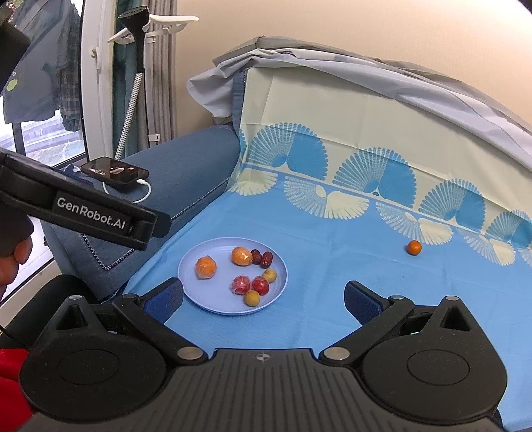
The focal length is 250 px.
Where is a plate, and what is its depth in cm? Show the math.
Location: (193, 286)
Opposite edges: (178, 276), (287, 276)
Size in the image = 287 - 178 = 109 px
True size ~ 20.1 cm
Distance from the camera = focal length * true size / size in the image = 250 * 20.1 / 109 = 46.1 cm
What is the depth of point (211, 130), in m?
0.801
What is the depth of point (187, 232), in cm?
55.5
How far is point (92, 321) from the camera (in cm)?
6.3
